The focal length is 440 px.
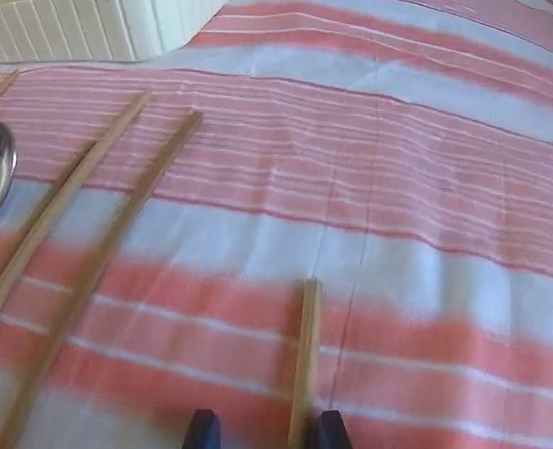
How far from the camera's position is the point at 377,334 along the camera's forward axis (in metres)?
0.132

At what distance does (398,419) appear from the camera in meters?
0.115

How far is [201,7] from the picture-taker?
0.751 feet

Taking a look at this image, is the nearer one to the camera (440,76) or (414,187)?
(414,187)

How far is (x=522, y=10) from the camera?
0.901ft

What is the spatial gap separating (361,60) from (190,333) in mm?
163

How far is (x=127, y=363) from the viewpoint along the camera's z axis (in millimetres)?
127

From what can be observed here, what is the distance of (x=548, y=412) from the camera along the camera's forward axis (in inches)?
4.48

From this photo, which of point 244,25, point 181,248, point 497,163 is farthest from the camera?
point 244,25

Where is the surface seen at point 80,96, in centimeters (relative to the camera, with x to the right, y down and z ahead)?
(-10.1, -7.1, 20.7)

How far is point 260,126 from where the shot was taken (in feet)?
0.612

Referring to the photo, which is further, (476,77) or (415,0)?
(415,0)

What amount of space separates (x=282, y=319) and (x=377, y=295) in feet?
0.106

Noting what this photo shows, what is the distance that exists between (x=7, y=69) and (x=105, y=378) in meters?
0.227

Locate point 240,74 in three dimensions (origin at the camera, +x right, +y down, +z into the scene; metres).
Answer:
(-0.017, -0.076, 0.210)

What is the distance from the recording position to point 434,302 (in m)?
0.137

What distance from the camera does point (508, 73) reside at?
0.715 ft

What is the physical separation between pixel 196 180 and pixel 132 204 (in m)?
0.027

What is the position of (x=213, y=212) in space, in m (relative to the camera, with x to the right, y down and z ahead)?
(-0.023, -0.005, 0.161)

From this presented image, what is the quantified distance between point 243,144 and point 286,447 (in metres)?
0.119

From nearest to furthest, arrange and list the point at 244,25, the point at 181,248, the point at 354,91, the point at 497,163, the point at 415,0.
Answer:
the point at 181,248
the point at 497,163
the point at 354,91
the point at 244,25
the point at 415,0

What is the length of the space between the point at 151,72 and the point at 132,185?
0.258ft

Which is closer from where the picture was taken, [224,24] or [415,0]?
[224,24]
